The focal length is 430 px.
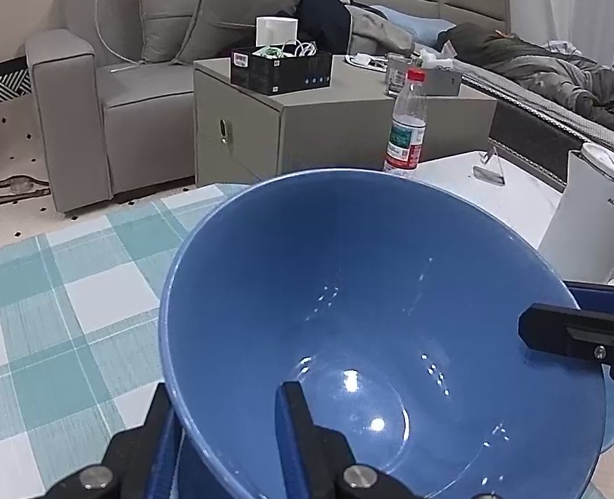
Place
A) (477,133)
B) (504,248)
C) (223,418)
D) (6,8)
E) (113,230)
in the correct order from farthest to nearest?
(6,8) > (477,133) > (113,230) > (504,248) > (223,418)

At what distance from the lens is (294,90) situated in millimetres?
811

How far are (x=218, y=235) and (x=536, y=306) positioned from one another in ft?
0.435

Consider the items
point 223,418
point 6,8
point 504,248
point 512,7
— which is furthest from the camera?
point 512,7

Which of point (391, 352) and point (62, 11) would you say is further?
point (62, 11)

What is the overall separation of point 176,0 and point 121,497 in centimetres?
173.8

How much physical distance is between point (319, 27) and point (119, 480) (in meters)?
1.620

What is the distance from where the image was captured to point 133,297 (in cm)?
37.7

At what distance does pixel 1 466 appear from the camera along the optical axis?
0.218m

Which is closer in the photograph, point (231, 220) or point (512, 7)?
point (231, 220)

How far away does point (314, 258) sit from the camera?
201 mm

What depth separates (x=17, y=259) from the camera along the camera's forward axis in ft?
1.293

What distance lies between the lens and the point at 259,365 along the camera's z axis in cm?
17.0

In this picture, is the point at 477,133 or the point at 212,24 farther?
the point at 212,24

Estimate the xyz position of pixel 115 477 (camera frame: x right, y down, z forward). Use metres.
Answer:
(-0.036, 0.045, 0.070)

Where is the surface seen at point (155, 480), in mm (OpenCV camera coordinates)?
(-30, 48, 76)

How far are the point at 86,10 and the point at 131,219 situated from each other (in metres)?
1.450

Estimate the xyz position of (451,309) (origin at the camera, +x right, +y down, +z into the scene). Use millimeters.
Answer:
(72, 28, 203)

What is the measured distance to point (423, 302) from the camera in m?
0.209

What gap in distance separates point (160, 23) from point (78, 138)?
2.184ft

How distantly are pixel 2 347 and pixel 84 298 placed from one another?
9.4cm

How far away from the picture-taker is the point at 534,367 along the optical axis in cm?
16.6

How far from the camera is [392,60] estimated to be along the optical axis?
0.940m
